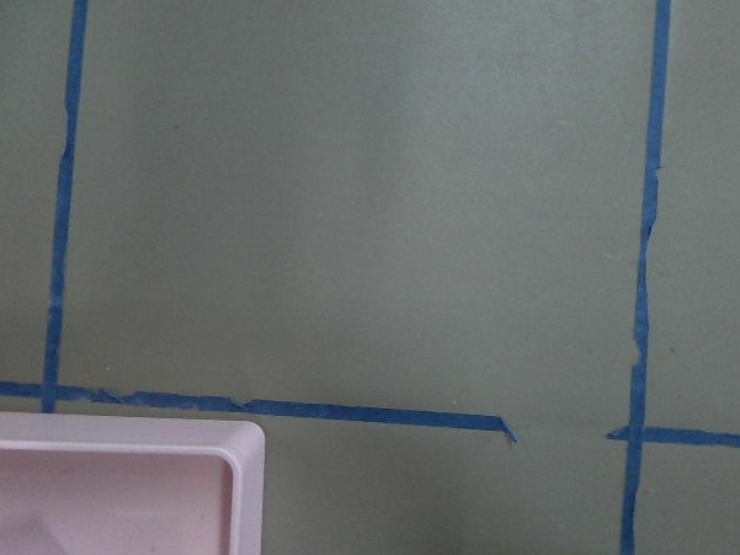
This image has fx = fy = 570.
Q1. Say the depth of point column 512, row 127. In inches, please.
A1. 15.4 inches.

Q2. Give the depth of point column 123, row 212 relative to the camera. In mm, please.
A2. 396 millimetres.

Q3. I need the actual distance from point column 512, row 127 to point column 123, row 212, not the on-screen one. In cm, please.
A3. 27.5 centimetres.

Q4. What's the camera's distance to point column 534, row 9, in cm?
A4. 39.4 centimetres.

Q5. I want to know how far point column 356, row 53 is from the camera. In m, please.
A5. 0.396 metres.

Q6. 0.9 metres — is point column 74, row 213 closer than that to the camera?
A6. Yes.

